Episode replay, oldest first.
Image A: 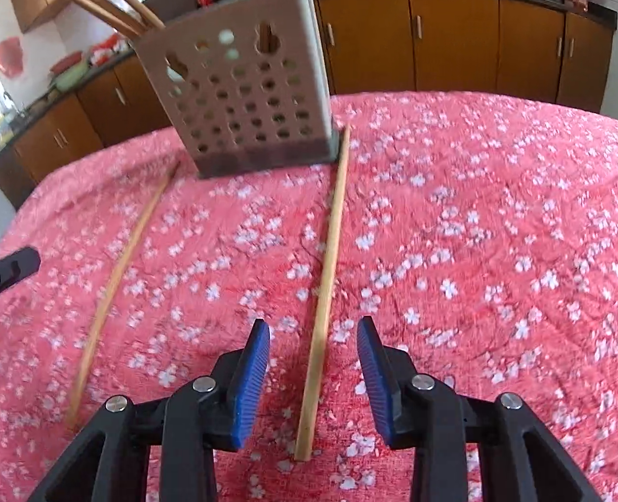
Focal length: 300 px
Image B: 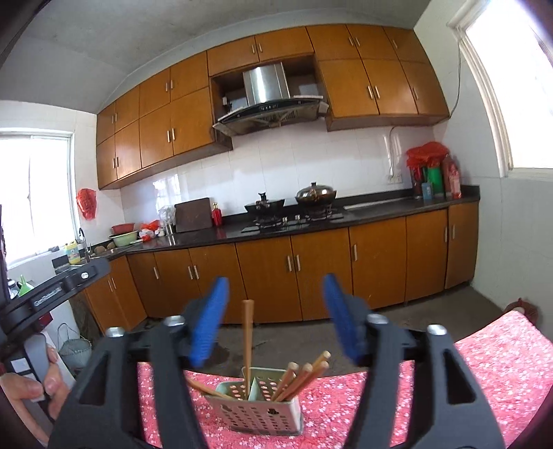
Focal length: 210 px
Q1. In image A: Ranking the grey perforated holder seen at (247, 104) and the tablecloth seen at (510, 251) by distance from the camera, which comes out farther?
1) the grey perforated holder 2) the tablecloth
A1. 1

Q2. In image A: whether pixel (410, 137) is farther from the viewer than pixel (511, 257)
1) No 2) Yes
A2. 2

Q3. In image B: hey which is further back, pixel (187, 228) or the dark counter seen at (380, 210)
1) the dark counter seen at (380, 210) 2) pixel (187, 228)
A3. 2

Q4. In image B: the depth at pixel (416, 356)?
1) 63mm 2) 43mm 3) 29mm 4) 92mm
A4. 1

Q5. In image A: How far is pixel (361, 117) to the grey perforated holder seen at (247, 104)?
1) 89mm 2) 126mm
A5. 2

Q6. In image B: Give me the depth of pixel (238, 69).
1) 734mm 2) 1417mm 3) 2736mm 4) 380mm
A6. 2

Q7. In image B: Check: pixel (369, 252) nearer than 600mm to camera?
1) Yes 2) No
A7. 2

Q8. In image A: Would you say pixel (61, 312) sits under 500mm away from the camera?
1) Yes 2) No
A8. 1

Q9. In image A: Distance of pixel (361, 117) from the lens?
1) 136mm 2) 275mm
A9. 2

